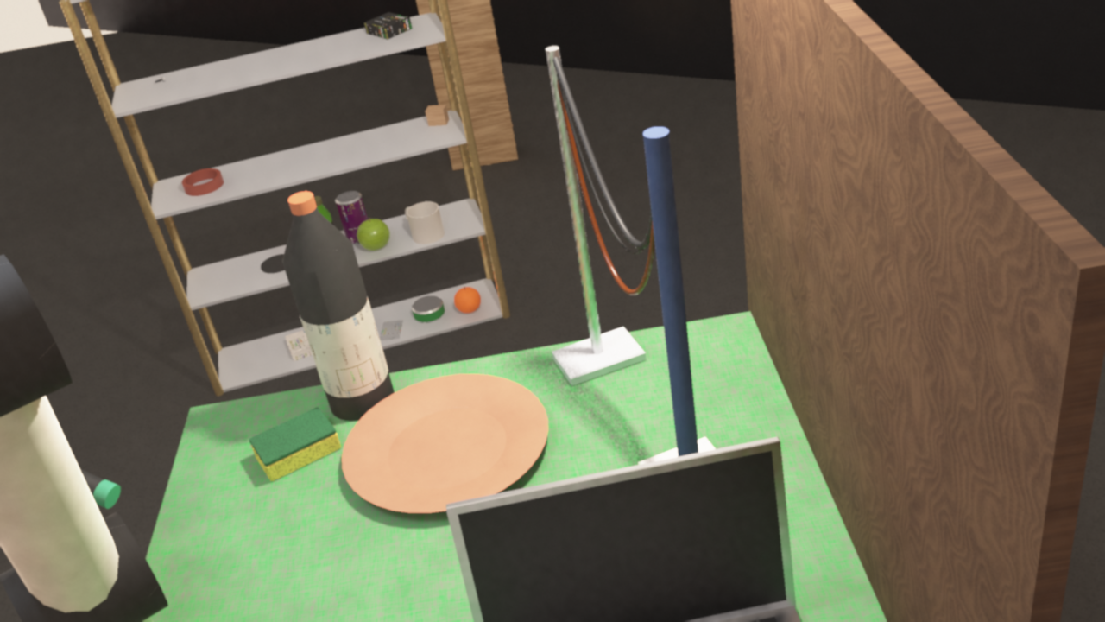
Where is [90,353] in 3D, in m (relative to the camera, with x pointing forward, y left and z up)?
(3.057, 1.280, -0.118)

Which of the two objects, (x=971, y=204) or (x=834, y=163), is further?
(x=834, y=163)

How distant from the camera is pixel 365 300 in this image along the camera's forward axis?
1.396m

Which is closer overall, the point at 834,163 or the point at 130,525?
the point at 834,163

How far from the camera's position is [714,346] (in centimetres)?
147.6

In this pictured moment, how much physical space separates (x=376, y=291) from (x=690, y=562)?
2.171 m

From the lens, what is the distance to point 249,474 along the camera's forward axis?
1.396 meters

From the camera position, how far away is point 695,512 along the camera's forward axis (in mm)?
1032

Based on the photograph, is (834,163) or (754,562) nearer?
(834,163)

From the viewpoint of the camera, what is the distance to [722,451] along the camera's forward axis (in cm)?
101.1

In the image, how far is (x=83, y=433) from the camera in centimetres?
275.1

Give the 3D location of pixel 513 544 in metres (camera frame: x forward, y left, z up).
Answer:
(1.024, 0.036, -0.217)

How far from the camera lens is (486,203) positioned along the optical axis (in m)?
2.719

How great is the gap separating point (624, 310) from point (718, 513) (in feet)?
6.000

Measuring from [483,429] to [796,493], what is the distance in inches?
15.72

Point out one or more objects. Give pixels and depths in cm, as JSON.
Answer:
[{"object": "bottle", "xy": [335, 312], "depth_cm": 136.2}]

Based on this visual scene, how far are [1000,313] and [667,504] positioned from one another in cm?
43.2

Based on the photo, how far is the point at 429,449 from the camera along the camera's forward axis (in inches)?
54.28
